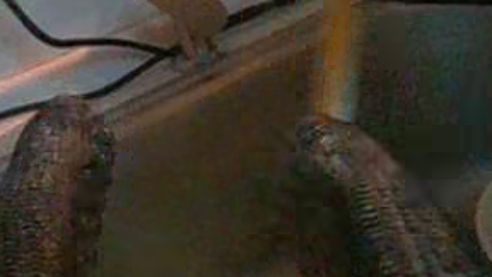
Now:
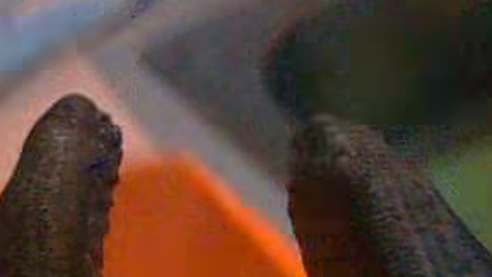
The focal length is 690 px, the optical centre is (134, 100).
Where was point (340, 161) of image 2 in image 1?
on the gripper
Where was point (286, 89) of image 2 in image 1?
hidden
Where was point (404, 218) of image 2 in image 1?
on the gripper
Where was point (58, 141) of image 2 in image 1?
on the gripper
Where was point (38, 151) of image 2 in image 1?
on the gripper
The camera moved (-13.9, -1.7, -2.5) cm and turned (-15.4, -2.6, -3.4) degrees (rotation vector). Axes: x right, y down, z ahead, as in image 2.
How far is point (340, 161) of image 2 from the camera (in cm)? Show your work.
In image 1: it moves with the camera, so can't triangulate
Depth by eye: about 8.2 cm
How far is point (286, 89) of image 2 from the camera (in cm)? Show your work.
In image 1: hidden, so can't triangulate
Depth by eye: about 41.7 cm
